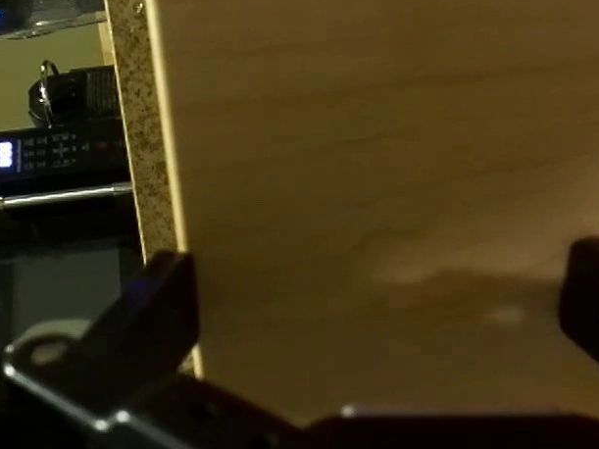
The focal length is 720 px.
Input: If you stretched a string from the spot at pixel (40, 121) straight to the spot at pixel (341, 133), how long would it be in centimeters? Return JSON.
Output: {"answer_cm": 102.2}
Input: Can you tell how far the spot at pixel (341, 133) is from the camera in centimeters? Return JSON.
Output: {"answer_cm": 13.7}
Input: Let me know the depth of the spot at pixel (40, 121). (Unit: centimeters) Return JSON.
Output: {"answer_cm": 106.5}
